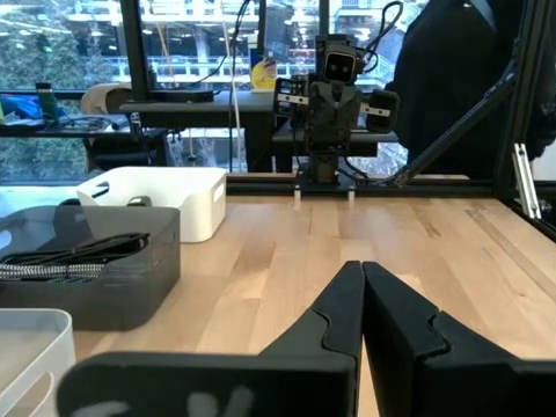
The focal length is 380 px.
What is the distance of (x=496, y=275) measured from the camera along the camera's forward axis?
44.8 cm

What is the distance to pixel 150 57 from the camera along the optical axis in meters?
1.149

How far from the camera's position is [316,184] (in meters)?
0.753

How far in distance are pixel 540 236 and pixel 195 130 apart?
0.906 m

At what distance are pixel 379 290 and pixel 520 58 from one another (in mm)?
729

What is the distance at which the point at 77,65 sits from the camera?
2.717 meters

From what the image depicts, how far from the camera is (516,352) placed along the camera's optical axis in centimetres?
32.0

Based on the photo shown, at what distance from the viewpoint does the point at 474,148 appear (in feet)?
2.519

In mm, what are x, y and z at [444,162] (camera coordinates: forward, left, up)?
(819, -379, 104)

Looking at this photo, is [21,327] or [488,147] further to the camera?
[488,147]

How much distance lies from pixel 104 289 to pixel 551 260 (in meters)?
0.550

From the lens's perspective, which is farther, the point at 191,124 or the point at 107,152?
the point at 107,152

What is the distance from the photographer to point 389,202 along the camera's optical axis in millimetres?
714

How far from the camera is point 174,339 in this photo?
367 mm

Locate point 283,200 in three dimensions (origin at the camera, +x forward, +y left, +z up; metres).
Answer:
(0.736, -0.012, 0.014)

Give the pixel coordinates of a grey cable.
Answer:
(23,269)

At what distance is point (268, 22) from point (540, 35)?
757mm

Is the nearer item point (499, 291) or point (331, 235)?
point (499, 291)
